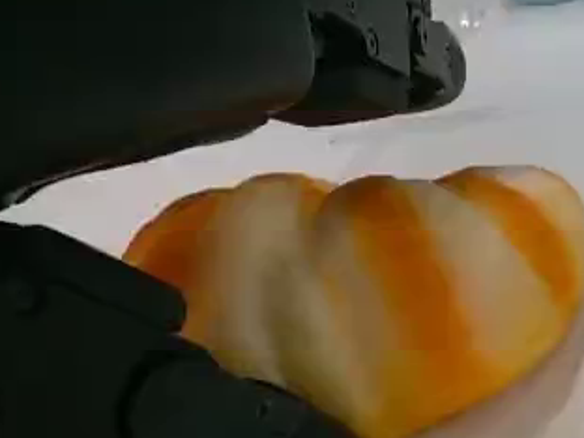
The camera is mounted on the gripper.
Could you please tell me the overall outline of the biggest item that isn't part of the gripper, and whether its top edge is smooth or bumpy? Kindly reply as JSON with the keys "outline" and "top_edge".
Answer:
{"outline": "rounded and elongated", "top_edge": "bumpy"}
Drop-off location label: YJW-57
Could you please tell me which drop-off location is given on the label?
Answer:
The drop-off location given is YJW-57.
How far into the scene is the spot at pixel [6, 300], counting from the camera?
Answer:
8.7 centimetres.
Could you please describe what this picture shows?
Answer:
The picture shows a close-up of a bread-like item with orange and cream stripes beside black gripper parts, over a pale surface.
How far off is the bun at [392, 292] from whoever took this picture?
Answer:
13.4 centimetres.
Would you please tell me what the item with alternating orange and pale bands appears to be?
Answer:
It appears to be a bread loaf or bun, possibly a toy one.
